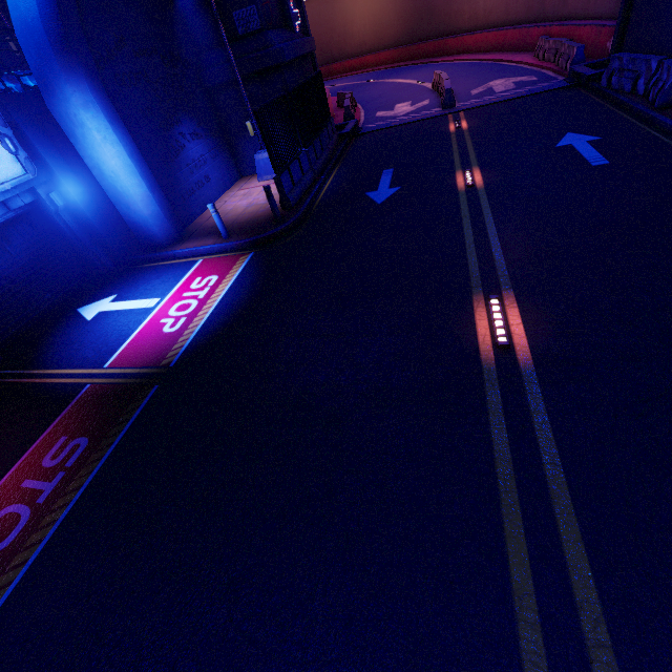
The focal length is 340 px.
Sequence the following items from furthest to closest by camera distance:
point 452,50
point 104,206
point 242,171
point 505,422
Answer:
point 452,50
point 242,171
point 104,206
point 505,422

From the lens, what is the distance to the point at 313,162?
12602mm

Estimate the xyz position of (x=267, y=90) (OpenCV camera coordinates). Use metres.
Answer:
(-2.68, -9.55, 13.09)

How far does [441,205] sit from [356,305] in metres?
4.38

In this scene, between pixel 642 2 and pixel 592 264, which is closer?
pixel 592 264

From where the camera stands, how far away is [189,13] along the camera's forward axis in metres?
12.3

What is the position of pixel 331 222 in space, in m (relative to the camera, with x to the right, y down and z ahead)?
(-0.14, -3.35, 9.87)

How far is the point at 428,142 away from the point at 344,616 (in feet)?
48.6

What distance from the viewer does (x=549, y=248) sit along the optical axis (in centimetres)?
644

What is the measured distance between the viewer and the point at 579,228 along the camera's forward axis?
21.9 feet

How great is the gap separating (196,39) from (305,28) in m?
5.56

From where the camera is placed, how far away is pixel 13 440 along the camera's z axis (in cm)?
615

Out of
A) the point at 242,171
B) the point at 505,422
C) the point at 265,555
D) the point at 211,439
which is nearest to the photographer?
the point at 265,555

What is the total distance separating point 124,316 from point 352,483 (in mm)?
7659

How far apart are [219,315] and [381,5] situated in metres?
44.0

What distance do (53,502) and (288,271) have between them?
6035 mm

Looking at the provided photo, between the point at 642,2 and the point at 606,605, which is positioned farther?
the point at 642,2

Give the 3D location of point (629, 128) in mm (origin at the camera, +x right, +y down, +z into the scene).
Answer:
(8352, -5902, 9562)

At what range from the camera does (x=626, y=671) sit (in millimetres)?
2502

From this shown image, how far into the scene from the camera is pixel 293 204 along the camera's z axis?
434 inches

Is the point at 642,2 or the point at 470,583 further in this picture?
the point at 642,2

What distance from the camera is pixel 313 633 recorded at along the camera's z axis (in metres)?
3.10

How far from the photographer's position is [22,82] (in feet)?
29.7
